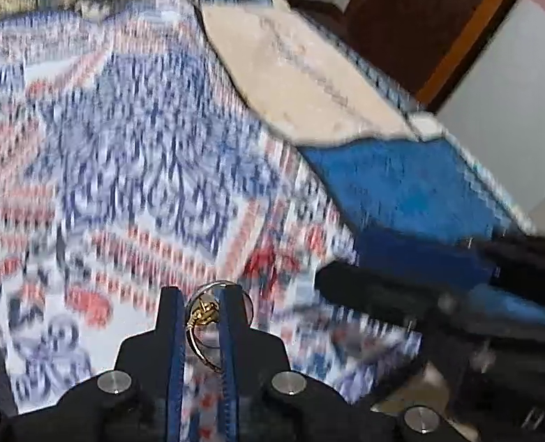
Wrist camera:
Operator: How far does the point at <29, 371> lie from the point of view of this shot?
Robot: About 11.6 cm.
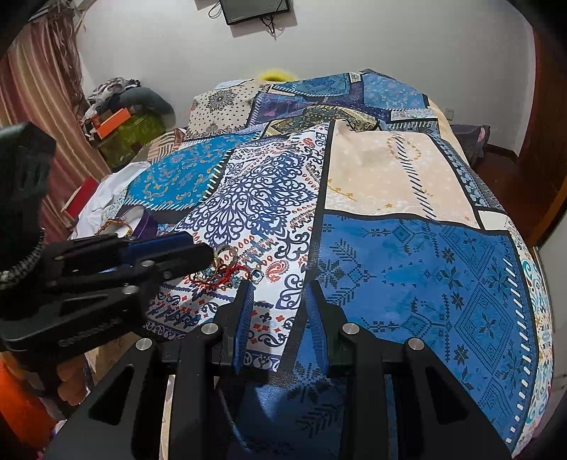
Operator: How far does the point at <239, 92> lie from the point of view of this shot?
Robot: About 57.9 cm.
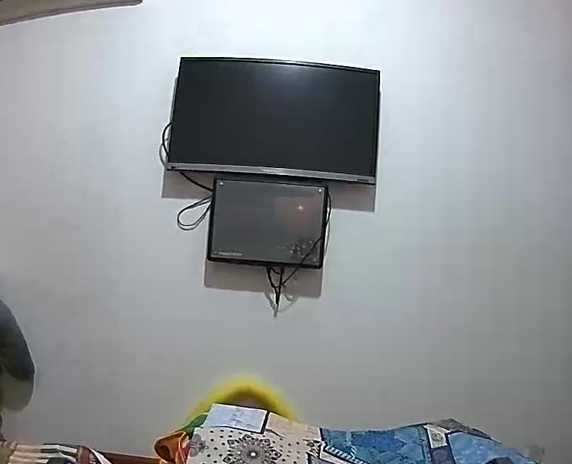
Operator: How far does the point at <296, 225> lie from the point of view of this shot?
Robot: About 160.2 cm.
